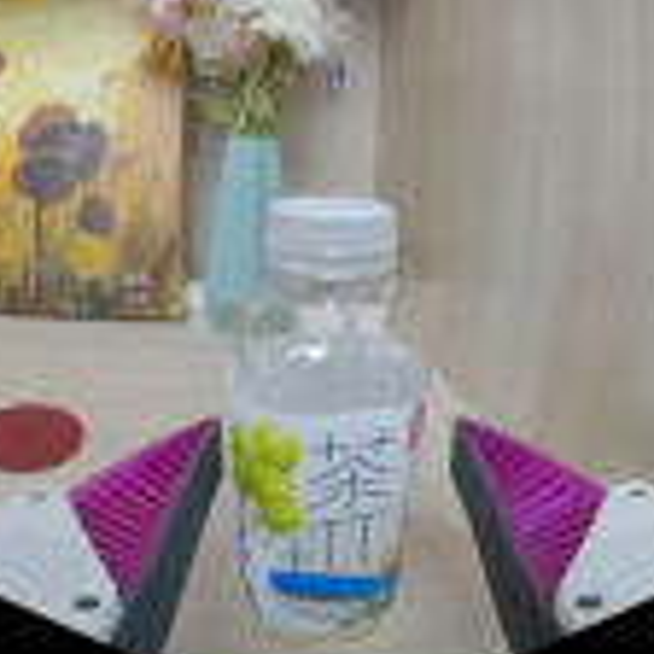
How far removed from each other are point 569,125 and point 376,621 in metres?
0.271

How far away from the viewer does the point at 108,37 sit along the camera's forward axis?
484mm

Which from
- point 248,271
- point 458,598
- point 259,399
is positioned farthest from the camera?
point 248,271

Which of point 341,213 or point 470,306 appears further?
point 470,306

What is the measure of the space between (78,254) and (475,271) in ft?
1.357

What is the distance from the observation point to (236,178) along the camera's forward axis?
47.5cm

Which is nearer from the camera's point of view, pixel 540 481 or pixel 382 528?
pixel 540 481

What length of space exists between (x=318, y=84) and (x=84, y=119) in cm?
29.6

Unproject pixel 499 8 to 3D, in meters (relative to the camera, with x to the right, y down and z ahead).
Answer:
(0.127, -0.223, 0.301)

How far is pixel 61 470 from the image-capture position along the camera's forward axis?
0.286 metres

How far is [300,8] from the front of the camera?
1.340 feet

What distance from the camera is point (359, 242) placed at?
13.9 centimetres

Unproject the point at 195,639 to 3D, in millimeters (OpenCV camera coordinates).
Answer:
(-55, 140, 184)

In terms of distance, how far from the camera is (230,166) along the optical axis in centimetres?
47.4

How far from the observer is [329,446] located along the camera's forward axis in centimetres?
14.4

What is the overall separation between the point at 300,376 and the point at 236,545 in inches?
6.01

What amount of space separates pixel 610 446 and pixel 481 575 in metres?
0.093

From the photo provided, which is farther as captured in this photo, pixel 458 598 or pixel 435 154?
pixel 435 154

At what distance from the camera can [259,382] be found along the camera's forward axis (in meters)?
0.146

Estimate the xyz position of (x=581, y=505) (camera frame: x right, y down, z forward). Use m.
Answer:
(0.059, 0.045, 0.105)

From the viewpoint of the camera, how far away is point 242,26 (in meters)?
0.421

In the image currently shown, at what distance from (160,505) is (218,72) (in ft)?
1.519

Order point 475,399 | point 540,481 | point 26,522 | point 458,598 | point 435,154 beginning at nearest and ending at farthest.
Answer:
1. point 26,522
2. point 540,481
3. point 458,598
4. point 475,399
5. point 435,154
